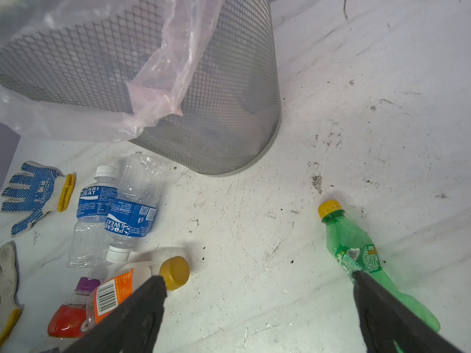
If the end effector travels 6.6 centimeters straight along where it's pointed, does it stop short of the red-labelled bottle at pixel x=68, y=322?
Yep
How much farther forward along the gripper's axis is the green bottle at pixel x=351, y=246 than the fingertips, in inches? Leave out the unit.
3.9
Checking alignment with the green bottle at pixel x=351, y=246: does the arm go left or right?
right
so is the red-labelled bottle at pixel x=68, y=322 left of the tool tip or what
Yep
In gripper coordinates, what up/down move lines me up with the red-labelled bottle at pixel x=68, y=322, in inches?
down 9.0
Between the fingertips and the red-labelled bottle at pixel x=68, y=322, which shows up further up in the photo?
The fingertips
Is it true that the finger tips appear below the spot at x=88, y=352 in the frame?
Nope
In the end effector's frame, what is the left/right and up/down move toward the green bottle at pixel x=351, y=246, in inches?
right 4.2 and down 3.3
